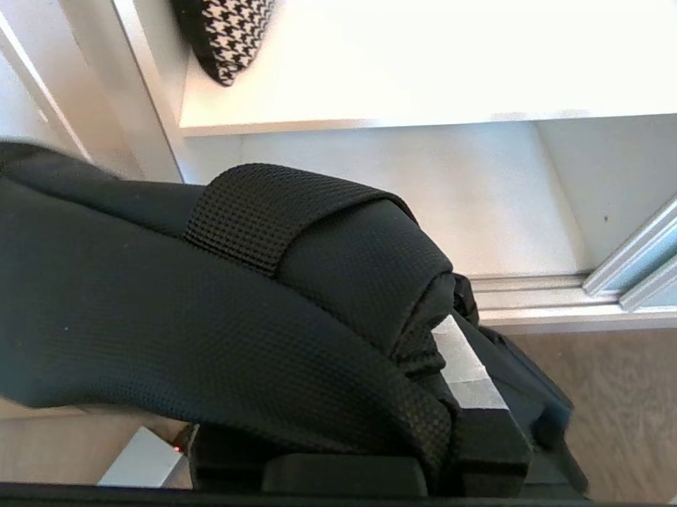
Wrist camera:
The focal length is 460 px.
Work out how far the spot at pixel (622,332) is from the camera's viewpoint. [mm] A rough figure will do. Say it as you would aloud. one thousand thirty-two millimetres
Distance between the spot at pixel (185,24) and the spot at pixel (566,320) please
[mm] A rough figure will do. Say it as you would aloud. eight hundred ninety-four millimetres
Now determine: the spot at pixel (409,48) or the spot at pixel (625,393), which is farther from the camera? the spot at pixel (625,393)
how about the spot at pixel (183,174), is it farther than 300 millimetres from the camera yes
